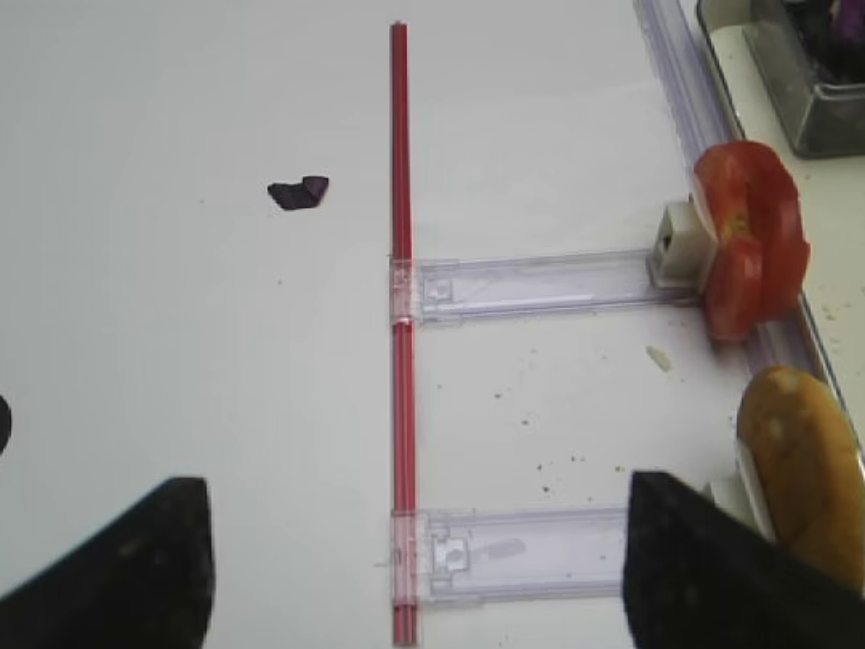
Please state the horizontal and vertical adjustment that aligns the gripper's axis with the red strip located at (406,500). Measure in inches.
To center the red strip located at (406,500) on the tool axis, the gripper moves 0.1 inches to the left and 4.1 inches down.

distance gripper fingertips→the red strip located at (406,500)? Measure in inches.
The separation between the fingertips and the red strip located at (406,500) measures 8.0 inches.

